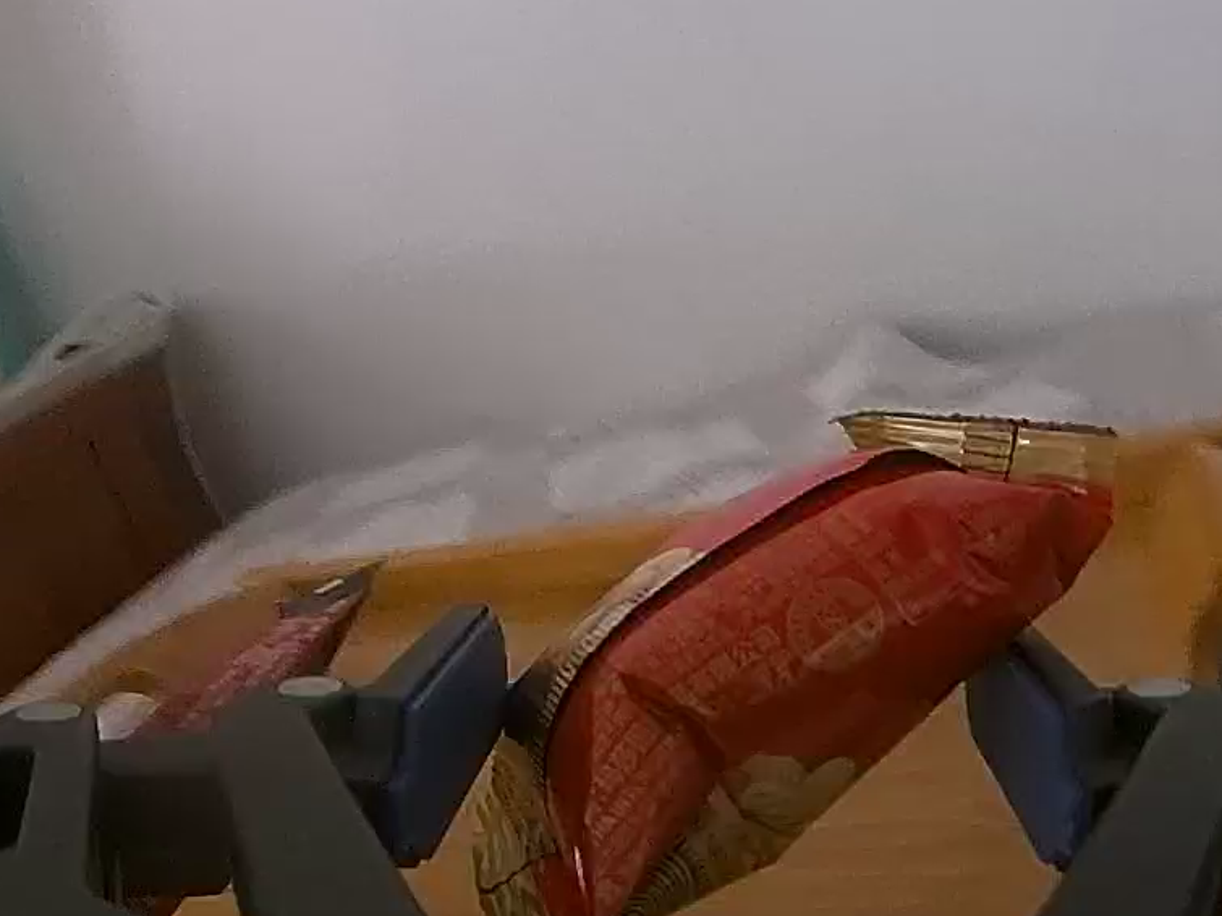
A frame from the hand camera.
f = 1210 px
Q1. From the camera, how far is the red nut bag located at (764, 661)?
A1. 11.8 cm

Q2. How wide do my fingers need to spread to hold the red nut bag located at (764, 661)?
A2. 3.2 cm

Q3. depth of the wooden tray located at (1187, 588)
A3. 24.9 cm

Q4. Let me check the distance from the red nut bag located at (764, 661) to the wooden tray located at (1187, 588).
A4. 16.4 cm

